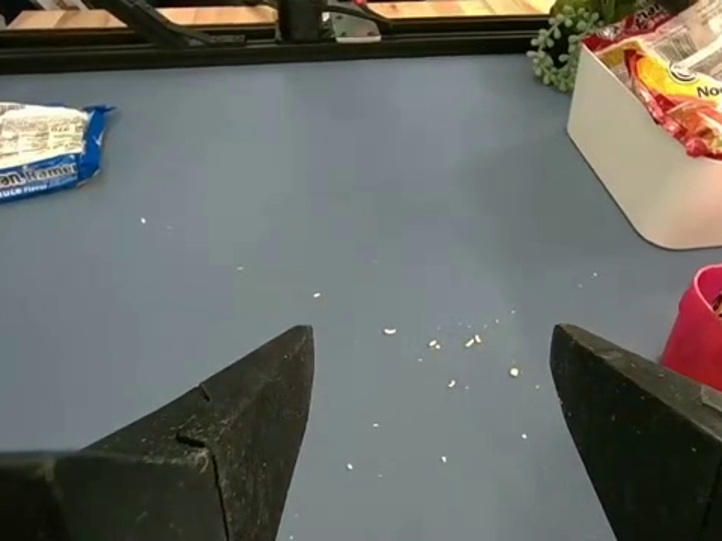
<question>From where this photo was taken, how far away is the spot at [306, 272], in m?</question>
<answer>About 0.332 metres</answer>
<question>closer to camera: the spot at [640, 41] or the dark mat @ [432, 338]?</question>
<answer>The dark mat @ [432, 338]</answer>
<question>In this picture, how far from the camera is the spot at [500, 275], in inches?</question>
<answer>About 12.9 inches</answer>
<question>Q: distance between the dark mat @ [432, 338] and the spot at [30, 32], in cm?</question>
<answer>About 56.1 centimetres</answer>
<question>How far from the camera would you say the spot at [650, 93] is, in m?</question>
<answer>About 0.318 metres</answer>
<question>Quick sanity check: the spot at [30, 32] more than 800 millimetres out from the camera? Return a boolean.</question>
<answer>False</answer>
